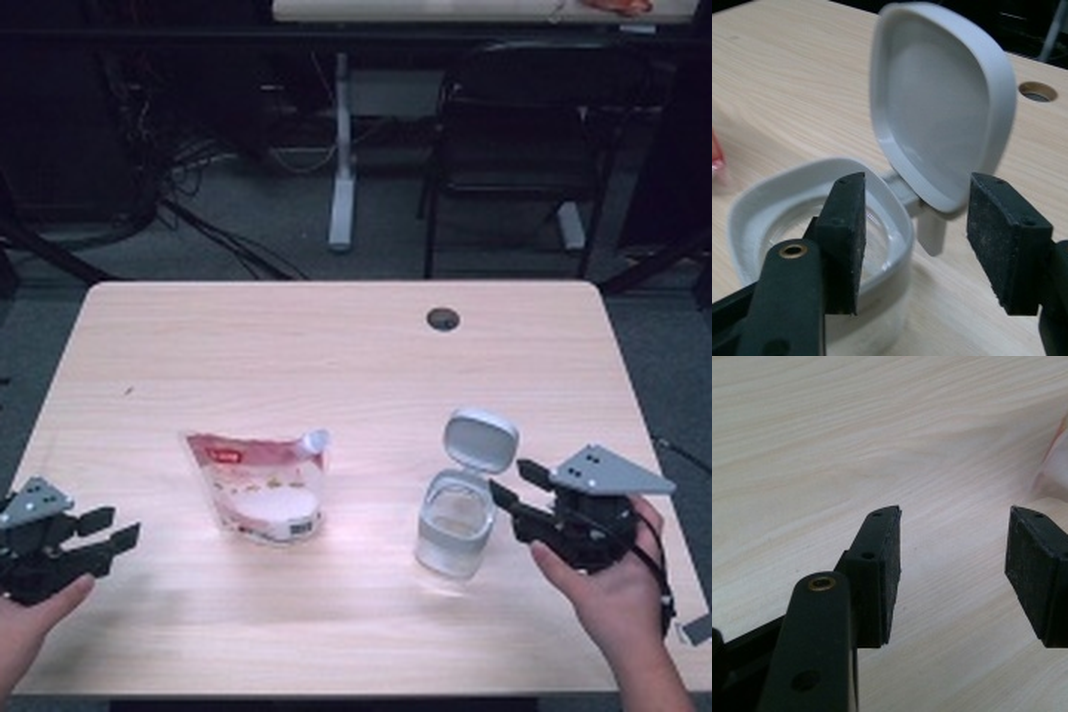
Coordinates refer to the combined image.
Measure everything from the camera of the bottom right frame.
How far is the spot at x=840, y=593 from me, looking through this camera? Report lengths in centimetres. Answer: about 7 centimetres
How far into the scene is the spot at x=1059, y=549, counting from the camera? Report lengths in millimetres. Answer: about 78 millimetres
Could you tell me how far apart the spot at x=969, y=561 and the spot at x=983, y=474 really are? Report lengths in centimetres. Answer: about 7 centimetres
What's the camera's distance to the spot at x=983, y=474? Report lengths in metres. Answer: about 0.21 metres
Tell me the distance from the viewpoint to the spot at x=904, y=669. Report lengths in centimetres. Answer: about 15 centimetres
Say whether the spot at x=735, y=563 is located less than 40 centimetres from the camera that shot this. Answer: yes
